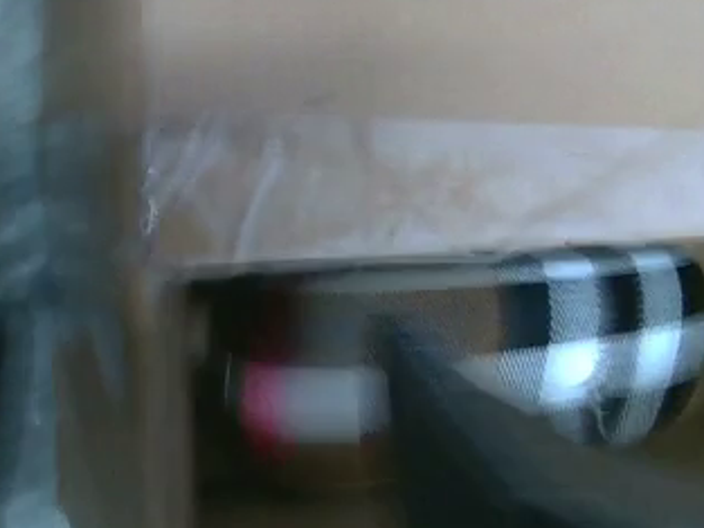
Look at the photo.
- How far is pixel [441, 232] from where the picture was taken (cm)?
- Close to 14.5 centimetres.
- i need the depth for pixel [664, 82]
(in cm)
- 16.6 centimetres from the camera.
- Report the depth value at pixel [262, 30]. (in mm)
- Pixel [262, 30] sits about 128 millimetres away.
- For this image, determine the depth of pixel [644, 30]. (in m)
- About 0.163 metres from the camera.
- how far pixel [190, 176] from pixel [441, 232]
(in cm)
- That's roughly 4.4 centimetres.
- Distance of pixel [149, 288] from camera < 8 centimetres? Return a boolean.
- False
